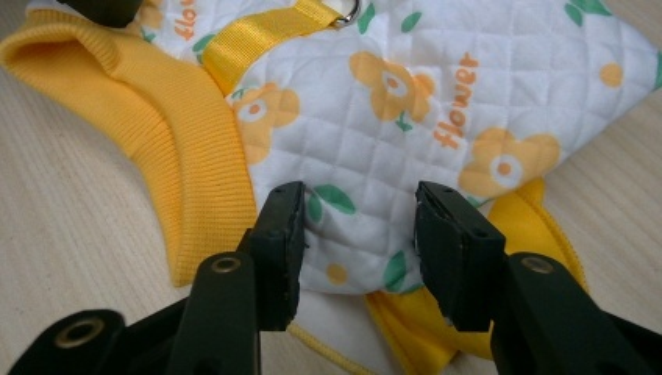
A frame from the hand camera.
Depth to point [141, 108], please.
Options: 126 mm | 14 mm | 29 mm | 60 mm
126 mm
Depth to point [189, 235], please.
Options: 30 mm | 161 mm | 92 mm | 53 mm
92 mm
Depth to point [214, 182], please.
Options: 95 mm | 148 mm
95 mm
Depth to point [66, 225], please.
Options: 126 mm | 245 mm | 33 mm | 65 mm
126 mm
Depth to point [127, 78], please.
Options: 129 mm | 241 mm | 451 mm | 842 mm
129 mm
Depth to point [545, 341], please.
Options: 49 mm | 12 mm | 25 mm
49 mm
